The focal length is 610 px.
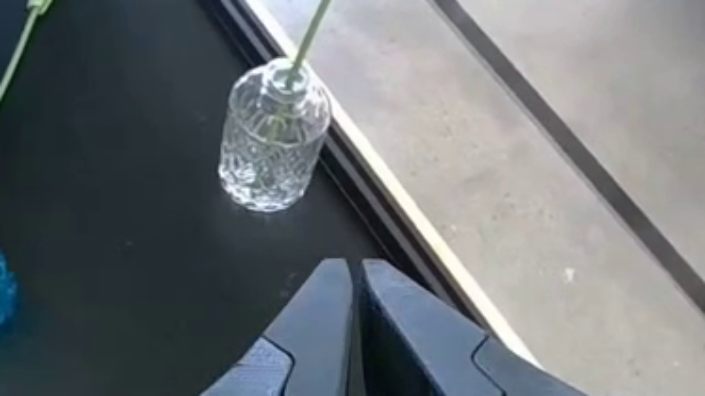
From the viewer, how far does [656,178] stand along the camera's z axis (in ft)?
5.690

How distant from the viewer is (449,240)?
4.804ft

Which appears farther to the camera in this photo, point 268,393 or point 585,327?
point 585,327

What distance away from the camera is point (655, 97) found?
6.221 feet

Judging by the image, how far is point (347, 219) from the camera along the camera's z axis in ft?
1.435

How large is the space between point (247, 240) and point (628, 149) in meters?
1.596

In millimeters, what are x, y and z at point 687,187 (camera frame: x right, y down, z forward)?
(918, -29, 1748)

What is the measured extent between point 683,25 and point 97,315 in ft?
7.372

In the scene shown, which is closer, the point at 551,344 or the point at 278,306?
the point at 278,306

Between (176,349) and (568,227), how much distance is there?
1373mm

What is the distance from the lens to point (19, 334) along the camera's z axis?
34.2 centimetres

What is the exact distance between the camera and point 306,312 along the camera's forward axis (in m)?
0.082

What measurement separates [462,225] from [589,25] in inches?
36.34

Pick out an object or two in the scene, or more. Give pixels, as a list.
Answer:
- clear vase (270, 138)

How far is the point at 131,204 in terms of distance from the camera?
399mm

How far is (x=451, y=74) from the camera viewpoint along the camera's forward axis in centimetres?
172.5

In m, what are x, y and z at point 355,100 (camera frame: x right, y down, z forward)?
(0.004, -0.252, 1.591)

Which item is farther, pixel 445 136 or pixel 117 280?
pixel 445 136
